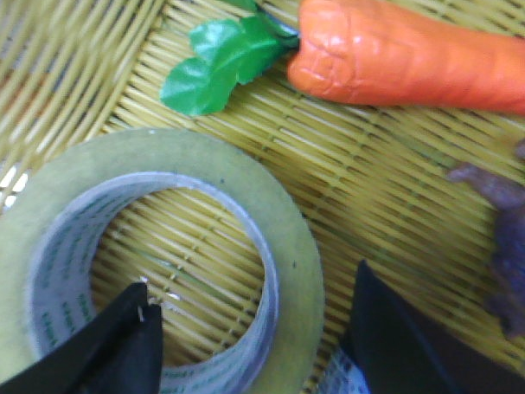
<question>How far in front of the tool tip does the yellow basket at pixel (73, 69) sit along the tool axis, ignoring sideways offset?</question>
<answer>The yellow basket at pixel (73, 69) lies ahead of the gripper tips, along the gripper axis, by 0.082 meters.</answer>
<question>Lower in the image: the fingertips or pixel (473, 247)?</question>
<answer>The fingertips are lower in the image.</answer>
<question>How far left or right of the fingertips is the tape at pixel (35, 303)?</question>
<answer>The sideways correction needed to align the end effector with the tape at pixel (35, 303) is 0.072 meters to the left.</answer>
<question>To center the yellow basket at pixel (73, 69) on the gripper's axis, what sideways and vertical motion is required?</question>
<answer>In the gripper's frame, pointing the fingers straight at the yellow basket at pixel (73, 69) calls for a shift of 0.073 meters to the left and 0.057 meters up.</answer>
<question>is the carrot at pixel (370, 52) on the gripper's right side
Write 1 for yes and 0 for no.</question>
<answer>1</answer>
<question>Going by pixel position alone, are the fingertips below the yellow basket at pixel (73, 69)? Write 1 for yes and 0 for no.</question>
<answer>1.</answer>
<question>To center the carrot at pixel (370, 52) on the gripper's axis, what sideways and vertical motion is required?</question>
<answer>The in-plane displacement from the gripper axis to the carrot at pixel (370, 52) amounts to 0.041 meters to the right and 0.064 meters up.</answer>
